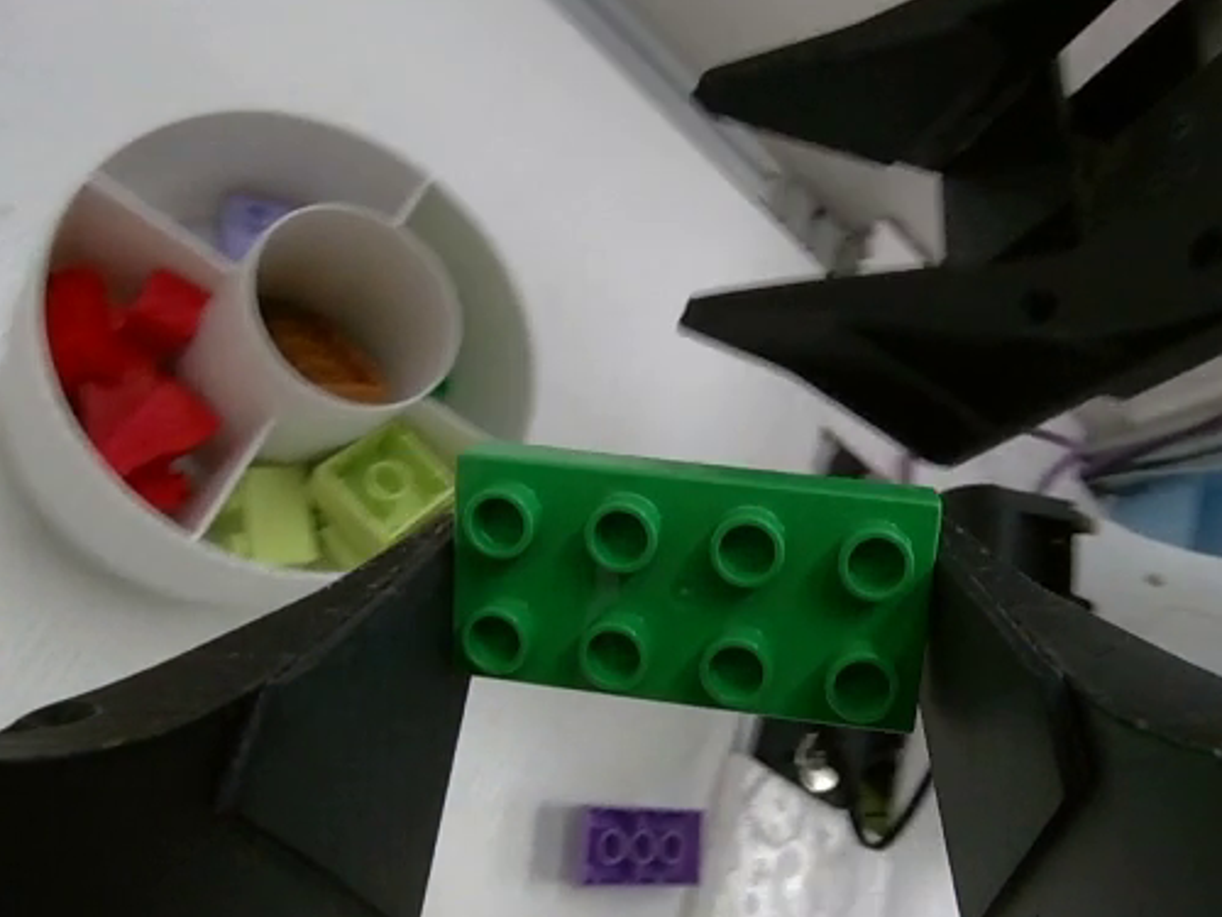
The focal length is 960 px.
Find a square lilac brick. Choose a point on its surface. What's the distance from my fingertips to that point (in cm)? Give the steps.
Where the fingertips would meet: pixel (688, 533), depth ~ 14.9 cm
Square lilac brick: pixel (634, 844), depth ~ 39.6 cm
Ahead = object depth - fingertip depth = 39.6 - 14.9 = 24.7 cm
Right of the fingertips ~ -3.2 cm
Down from the fingertips ~ 15.6 cm
Total distance = sqrt(ahead**2 + right**2 + down**2) = sqrt(24.7**2 + (-3.2)**2 + 15.6**2) = 29.4 cm
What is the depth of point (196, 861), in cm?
6.9
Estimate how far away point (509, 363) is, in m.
0.343
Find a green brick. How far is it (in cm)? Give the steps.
Position in the image: (695, 585)
Edge pixels: (457, 562), (924, 610)
Apparent size = sqrt((924 - 457)**2 + (610 - 562)**2) = 469 px
True size ~ 6.2 cm
Distance from the camera = focal length * true size / apparent size = 960 * 6.2 / 469 = 12.7 cm
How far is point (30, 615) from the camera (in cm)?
29.5
